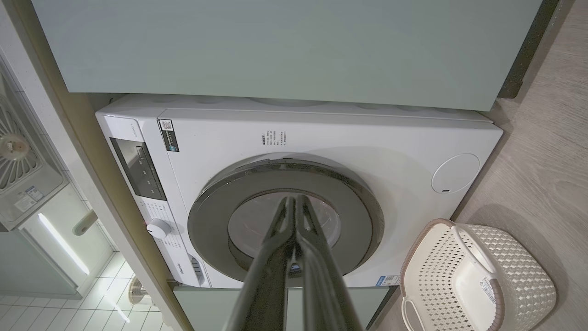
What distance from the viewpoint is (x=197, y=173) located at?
1.603ft

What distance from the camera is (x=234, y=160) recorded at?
459mm

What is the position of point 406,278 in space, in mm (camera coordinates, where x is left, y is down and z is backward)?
(-313, 311, -607)

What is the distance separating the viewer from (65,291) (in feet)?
3.75

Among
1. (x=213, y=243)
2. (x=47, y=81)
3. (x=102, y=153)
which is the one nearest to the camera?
(x=47, y=81)

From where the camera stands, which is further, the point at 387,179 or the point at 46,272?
the point at 46,272

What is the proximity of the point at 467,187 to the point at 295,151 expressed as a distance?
439 millimetres

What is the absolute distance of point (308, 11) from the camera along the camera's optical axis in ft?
1.07

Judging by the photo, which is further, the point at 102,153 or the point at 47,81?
the point at 102,153

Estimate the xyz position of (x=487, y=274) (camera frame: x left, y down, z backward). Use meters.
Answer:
(-0.324, 0.181, -0.357)

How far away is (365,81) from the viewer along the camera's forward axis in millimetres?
387

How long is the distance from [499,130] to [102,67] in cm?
76.6

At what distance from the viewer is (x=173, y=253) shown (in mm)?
666

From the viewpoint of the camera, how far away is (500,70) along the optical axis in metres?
0.39

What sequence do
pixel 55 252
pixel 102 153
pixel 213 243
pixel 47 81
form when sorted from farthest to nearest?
pixel 55 252
pixel 213 243
pixel 102 153
pixel 47 81

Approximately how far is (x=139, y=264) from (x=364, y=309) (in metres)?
0.83

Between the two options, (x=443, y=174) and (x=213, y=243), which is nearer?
(x=443, y=174)

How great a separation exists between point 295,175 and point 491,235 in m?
0.41

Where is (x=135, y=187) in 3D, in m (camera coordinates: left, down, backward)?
(0.377, 0.052, -0.528)

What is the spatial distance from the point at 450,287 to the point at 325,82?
0.63 metres

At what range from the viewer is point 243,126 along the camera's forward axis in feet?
1.37

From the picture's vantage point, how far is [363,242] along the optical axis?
582 millimetres

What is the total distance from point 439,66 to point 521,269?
0.38 meters
